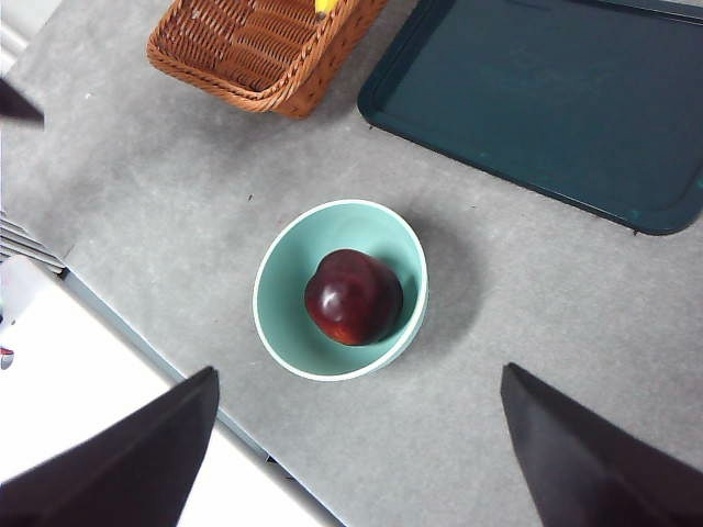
(1) which one is more distant pixel (142,482) or pixel (491,461)
(A) pixel (491,461)
(B) pixel (142,482)
Solution: (A)
(2) Checking: how far is the round dark maroon plum seen at (352,298) from my camera right now?
(A) 30.0 cm
(B) 13.8 cm
(C) 20.3 cm
Solution: (A)
(3) Please report the distance between the lens and pixel (43,206).
(A) 77.1 cm
(B) 109.4 cm
(C) 38.4 cm
(D) 54.4 cm
Solution: (D)
(4) how far the round dark maroon plum seen at (352,298) from pixel (90,500)
(A) 23.0 cm
(B) 35.5 cm
Solution: (A)
(5) What is the depth value of the teal ceramic bowl seen at (288,331)?
(A) 18.8 cm
(B) 33.5 cm
Solution: (B)
(6) Say which is more distant from the camera: pixel (534,443) or pixel (515,280).
(A) pixel (515,280)
(B) pixel (534,443)
Solution: (A)
(7) Farther one, pixel (90,500) or pixel (545,93)?
(A) pixel (90,500)
(B) pixel (545,93)
Solution: (B)
